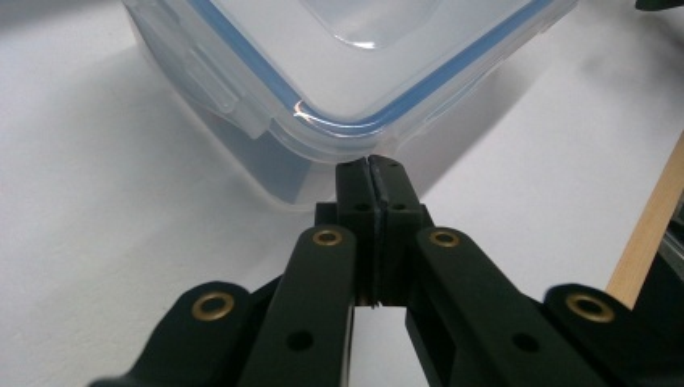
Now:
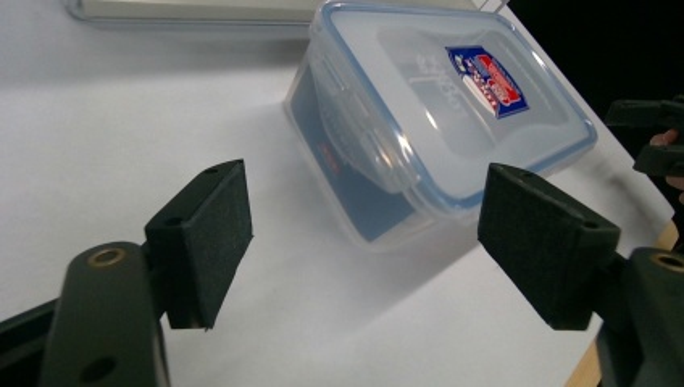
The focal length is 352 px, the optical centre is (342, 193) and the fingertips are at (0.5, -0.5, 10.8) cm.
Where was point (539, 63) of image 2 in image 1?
out of view
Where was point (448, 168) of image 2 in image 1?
[344, 72]
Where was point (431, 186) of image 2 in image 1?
[307, 112]
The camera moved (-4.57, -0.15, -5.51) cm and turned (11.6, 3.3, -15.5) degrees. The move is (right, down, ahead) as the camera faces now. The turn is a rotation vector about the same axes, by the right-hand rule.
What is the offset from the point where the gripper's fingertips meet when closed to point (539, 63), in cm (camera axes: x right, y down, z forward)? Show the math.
Match in image 1: out of view, so can't triangulate
Depth by eye ≈ 25.8 cm
Right of the camera ≈ 14.6 cm
Down from the camera ≈ -9.7 cm
Offset = (right, down, depth) - fingertips = (14.6, -9.7, 25.8) - (0.5, -0.5, 10.8) = (14.1, -9.2, 15.0) cm
Between the fingers? no
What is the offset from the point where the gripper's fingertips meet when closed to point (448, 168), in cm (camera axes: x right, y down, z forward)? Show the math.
Match in image 1: (344, 72)
Lens distortion: small
Corrected for the turn = (344, 72) rotated by (-11.6, -3.3, 15.5) degrees = (346, 149)
Parallax in x = 346 - 448 = -102 px
Pixels from centre = 346 - 342 = 4 px
Depth = (focal length × move right - pixels from centre × move ahead) / parallax = (352 × (-4.57) - 4 × (-5.51)) / (-102) = (-1608.64 - (-22.04)) / (-102) = -1586.6 / (-102) = 15.6 cm
Right of the camera = (x - centre x) × depth / focal length = (448 - 342) × 15.6 / 352 = 4.7 cm
Down from the camera = (y - centre y) × depth / focal length = (168 - 193) × 15.6 / 352 = -1.1 cm
Offset = (right, down, depth) - fingertips = (4.7, -1.1, 15.6) - (0.5, -0.5, 10.8) = (4.2, -0.6, 4.8) cm
Between the fingers? no
